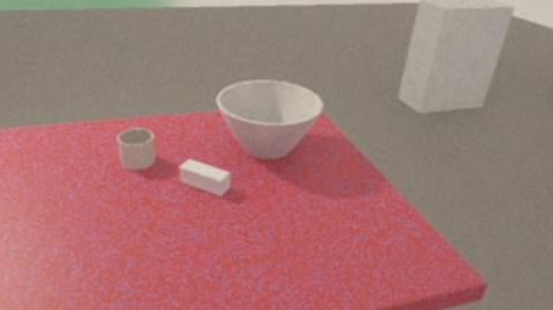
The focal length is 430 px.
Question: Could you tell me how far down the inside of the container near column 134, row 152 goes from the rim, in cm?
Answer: 3.6 cm

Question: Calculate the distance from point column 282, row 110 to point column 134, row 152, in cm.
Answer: 26.9 cm

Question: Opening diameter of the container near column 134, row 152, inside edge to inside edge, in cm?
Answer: 5.0 cm

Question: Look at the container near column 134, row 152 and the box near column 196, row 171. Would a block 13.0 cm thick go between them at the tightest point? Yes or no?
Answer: no

